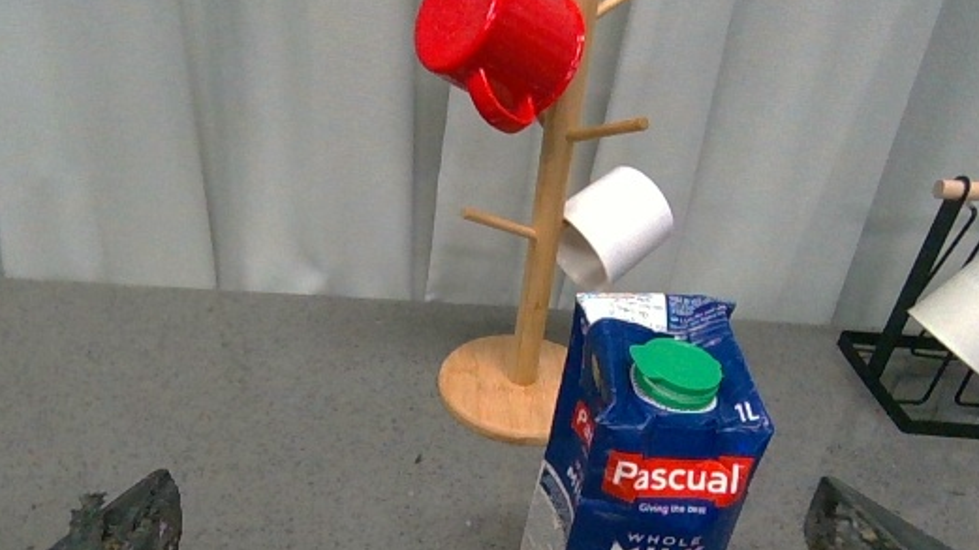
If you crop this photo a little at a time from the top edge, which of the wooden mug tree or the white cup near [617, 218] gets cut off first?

The white cup.

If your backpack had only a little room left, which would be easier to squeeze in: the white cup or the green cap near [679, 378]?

The green cap.

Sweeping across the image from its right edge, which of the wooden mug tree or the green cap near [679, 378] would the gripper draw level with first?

The green cap.

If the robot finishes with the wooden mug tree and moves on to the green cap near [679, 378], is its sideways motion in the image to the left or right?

Right.

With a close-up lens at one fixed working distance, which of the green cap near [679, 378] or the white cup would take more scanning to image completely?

The white cup.

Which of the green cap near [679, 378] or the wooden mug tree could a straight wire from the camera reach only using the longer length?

The wooden mug tree.

